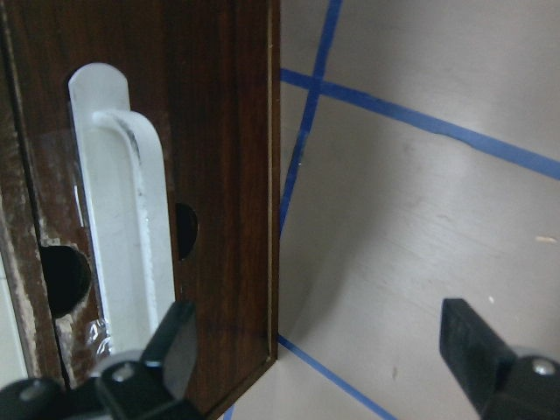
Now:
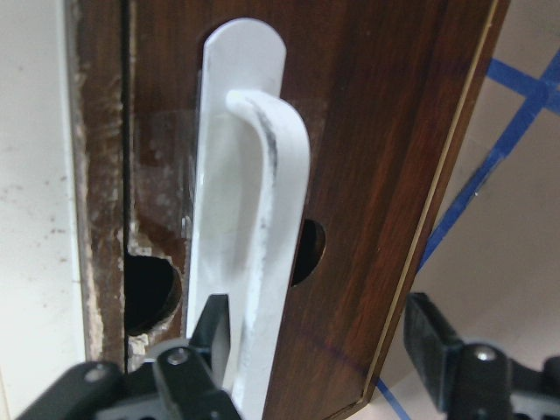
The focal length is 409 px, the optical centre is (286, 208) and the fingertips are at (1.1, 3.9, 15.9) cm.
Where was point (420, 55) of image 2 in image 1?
[227, 72]
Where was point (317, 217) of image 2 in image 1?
[184, 200]
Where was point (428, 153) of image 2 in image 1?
[257, 141]
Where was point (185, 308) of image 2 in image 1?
[97, 286]
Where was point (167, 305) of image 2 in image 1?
[82, 287]
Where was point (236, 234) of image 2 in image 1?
[123, 217]
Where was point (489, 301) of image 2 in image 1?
[332, 240]
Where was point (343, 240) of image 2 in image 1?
[211, 216]
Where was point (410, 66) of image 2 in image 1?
[223, 81]
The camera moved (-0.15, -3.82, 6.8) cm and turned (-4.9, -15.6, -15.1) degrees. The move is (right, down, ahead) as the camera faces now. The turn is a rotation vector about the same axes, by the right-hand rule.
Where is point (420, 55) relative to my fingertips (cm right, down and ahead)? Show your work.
In image 1: (227, 72)
Lens distortion: small
Without the rotation = (227, 72) rotated by (4.9, 15.6, 15.1) degrees = (382, 34)
Disparity in x = 382 - 420 = -38 px
Pixels from centre = 382 - 286 = 96 px
Depth = (focal length · move right - pixels from centre · move ahead) / disparity = (409 · (-0.15) - 96 · 6.8) / (-38) = (-61.35 - 652.8) / (-38) = -714.15 / (-38) = 18.8 cm
Right of the camera = (x - centre x) · depth / focal length = (420 - 286) · 18.8 / 409 = 6.2 cm
Down from the camera = (y - centre y) · depth / focal length = (55 - 208) · 18.8 / 409 = -7.0 cm
From the fingertips = (right, down, depth) - fingertips = (6.2, -7.0, 18.8) - (1.1, 3.9, 15.9) = (5.1, -10.9, 2.9) cm
Between the fingers? no
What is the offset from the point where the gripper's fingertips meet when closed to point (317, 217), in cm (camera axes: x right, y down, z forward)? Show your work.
In image 1: (184, 200)
Lens distortion: small
Without the rotation = (184, 200) rotated by (4.9, 15.6, 15.1) degrees = (306, 154)
Disparity in y = 154 - 217 = -63 px
Pixels from centre = 154 - 208 = -54 px
Depth = (focal length · move down - pixels from centre · move ahead) / disparity = (409 · (-3.82) - (-54) · 6.8) / (-63) = (-1562.38 - (-367.2)) / (-63) = -1195.18 / (-63) = 19.0 cm
Right of the camera = (x - centre x) · depth / focal length = (317 - 286) · 19.0 / 409 = 1.4 cm
Down from the camera = (y - centre y) · depth / focal length = (217 - 208) · 19.0 / 409 = 0.4 cm
From the fingertips = (right, down, depth) - fingertips = (1.4, 0.4, 19.0) - (1.1, 3.9, 15.9) = (0.3, -3.5, 3.1) cm
Between the fingers? no
